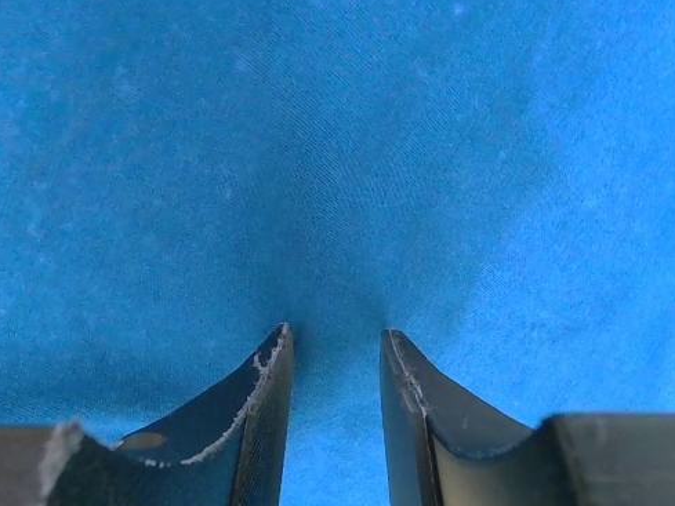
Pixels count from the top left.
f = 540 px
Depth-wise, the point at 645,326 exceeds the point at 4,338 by 0.043 metres.
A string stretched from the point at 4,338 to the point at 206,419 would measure 0.077 metres.
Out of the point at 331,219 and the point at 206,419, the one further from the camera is the point at 331,219.
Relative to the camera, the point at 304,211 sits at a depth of 0.137 metres.
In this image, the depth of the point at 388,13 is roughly 0.126 metres.
